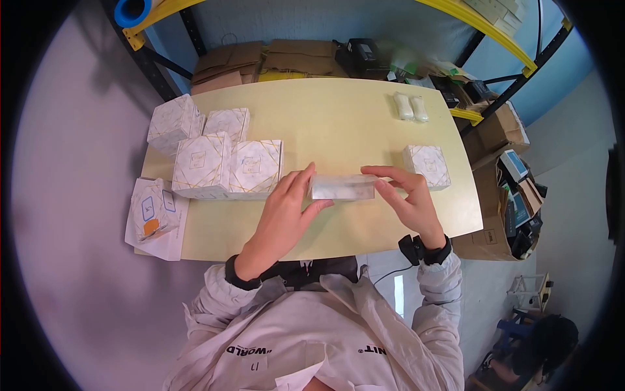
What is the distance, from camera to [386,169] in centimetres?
30.4

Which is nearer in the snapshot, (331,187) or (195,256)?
(331,187)

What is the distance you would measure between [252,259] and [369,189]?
0.218 meters

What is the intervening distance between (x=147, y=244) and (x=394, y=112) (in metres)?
0.727

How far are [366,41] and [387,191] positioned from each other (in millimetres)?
687

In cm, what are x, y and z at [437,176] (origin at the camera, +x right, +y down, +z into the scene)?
(28.8, -4.1, 41.8)

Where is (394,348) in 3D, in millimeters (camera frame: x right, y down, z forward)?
(118, 238, 220)

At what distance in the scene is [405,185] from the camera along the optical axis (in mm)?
291

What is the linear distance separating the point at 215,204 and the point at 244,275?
20.9 cm

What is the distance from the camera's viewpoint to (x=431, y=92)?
55.0 centimetres

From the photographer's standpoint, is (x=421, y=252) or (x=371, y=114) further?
(x=371, y=114)

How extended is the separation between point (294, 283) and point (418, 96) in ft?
2.239

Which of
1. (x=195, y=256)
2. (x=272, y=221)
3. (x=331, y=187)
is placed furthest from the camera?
(x=195, y=256)

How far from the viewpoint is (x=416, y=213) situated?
273 millimetres

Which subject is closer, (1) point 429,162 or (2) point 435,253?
(2) point 435,253

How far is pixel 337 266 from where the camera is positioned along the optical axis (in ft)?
1.915

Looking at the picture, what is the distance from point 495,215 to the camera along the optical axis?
73.2cm

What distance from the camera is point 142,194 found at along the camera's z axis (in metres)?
0.313

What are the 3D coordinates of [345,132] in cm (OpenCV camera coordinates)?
(6.9, -15.2, 47.4)

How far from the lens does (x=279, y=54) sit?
2.302 ft

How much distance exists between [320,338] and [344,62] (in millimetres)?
886

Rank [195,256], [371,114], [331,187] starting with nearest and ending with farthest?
[331,187] < [195,256] < [371,114]

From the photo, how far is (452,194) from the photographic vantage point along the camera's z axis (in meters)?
0.454
